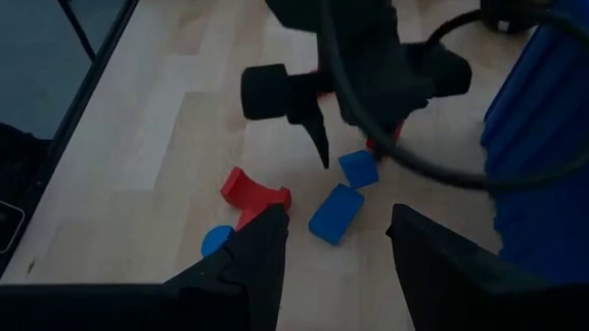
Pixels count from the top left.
[request] Is the spot at pixel [190, 198] further away from the camera than the spot at pixel [245, 80]?
[reply] yep
[request] Is the spot at pixel [327, 0] further away from the camera than the spot at pixel [54, 270]?
[reply] nope
[request] Is the spot at pixel [559, 57] further away from the camera than the spot at pixel [50, 19]?
[reply] nope
[request] depth from camera for the spot at pixel [109, 36]
[reply] ~47.1 cm
[request] distance the spot at pixel [50, 19] and the spot at pixel [559, 57]
[reply] ~194.9 cm
